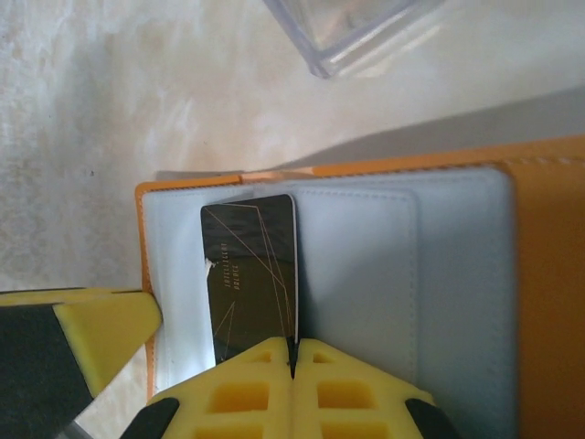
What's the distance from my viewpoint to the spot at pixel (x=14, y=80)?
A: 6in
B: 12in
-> B
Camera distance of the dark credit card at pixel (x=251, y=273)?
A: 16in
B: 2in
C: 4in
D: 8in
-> C
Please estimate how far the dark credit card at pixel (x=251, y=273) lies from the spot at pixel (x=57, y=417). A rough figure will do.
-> 3in.
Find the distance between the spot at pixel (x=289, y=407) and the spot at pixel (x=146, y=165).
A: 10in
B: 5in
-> B
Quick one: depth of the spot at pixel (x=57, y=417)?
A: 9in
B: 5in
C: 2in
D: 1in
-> B
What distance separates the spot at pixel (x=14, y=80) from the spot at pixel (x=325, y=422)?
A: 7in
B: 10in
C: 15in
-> C
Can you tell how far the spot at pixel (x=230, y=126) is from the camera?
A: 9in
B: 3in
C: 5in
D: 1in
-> C
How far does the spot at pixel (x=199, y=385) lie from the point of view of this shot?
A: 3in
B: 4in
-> A
